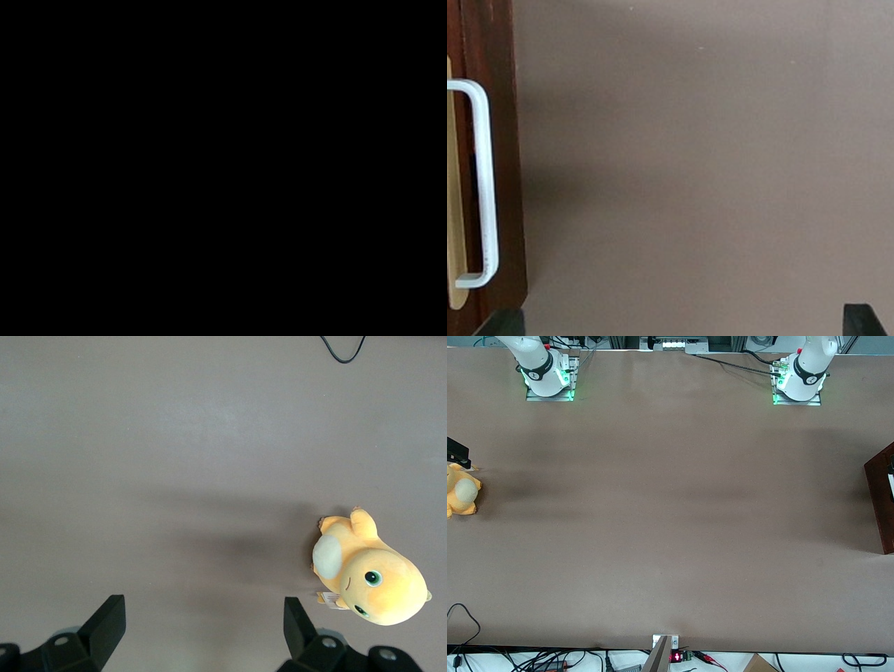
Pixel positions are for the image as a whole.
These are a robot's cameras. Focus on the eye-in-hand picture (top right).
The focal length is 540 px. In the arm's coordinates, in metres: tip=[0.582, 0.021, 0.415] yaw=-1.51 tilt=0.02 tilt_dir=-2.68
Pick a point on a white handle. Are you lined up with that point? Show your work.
White handle: pixel (480, 184)
Spot straight below the gripper: (703, 94)
Gap right in the picture ≈ -0.172 m
Gap up in the picture ≈ -0.046 m
Picture right, in the arm's axes = (cos(yaw), sin(yaw)) = (cos(-1.51), sin(-1.51)) = (0.061, -0.998)
Picture up, in the arm's axes = (-sin(yaw), cos(yaw)) = (0.998, 0.061)
Move = gap right × picture right + gap up × picture up = -0.172 × (0.061, -0.998) + (-0.046) × (0.998, 0.061) = (-0.056, 0.169) m
Target = tip + move = (0.582, 0.021) + (-0.056, 0.169) = (0.526, 0.190) m
Length of the move = √((-0.056)² + 0.169²) = 0.178 m
Lined up (within 0.02 m)? 0.178 ≥ 0.02, so no
